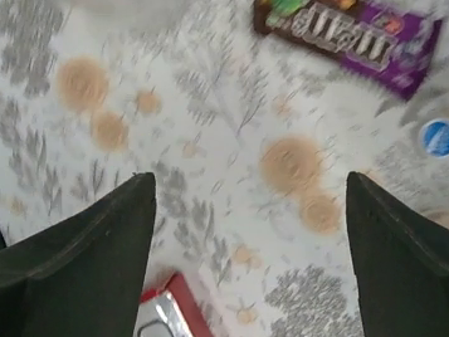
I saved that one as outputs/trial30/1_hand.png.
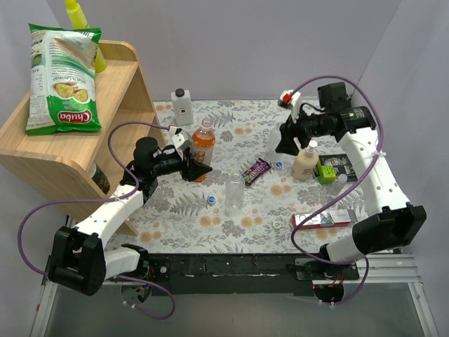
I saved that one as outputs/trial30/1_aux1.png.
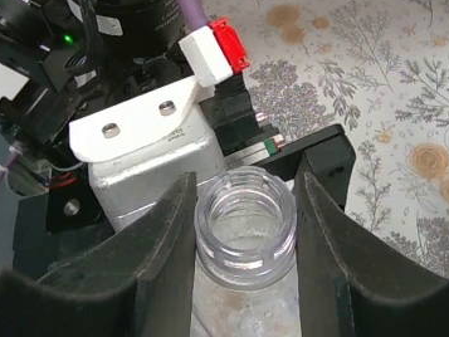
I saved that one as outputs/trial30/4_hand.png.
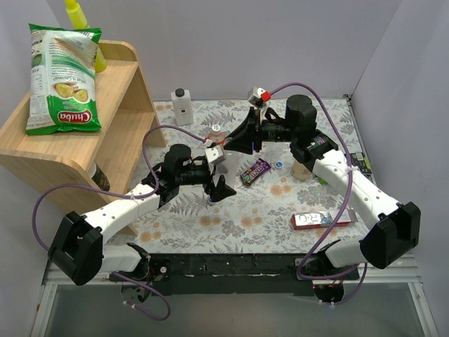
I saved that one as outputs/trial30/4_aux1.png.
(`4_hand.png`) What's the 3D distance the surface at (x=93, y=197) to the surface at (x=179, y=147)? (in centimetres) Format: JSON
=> {"answer_cm": 44.6}
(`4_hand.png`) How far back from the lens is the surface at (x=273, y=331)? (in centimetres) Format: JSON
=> {"answer_cm": 17.9}
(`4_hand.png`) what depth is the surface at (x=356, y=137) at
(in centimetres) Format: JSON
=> {"answer_cm": 51.6}
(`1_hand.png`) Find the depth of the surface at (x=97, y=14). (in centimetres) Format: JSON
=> {"answer_cm": 37.4}
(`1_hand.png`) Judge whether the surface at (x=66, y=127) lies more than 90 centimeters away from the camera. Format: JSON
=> {"answer": false}
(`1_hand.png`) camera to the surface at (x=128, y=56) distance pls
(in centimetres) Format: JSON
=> {"answer_cm": 37.5}
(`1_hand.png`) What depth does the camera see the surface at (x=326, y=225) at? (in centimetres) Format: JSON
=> {"answer_cm": 37.0}
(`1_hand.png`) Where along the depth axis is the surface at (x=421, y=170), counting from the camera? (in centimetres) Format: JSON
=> {"answer_cm": 35.3}
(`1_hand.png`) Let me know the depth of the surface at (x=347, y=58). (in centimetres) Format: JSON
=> {"answer_cm": 33.3}
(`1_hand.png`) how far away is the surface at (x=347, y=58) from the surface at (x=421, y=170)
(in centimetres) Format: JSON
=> {"answer_cm": 9.9}
